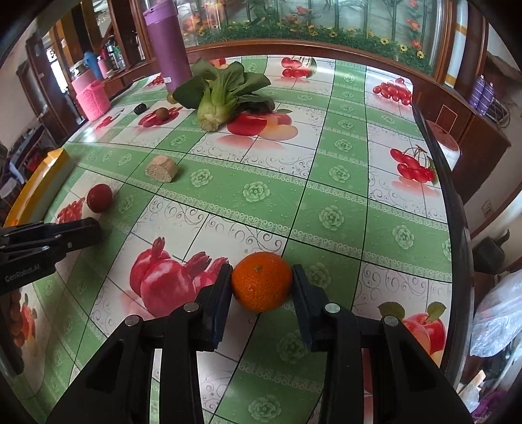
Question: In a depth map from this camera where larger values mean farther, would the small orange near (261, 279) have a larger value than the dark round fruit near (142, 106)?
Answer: no

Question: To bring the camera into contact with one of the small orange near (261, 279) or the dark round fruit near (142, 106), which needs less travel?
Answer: the small orange

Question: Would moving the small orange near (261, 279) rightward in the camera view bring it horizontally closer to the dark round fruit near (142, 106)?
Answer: no

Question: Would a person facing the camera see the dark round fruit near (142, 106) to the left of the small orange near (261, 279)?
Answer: no

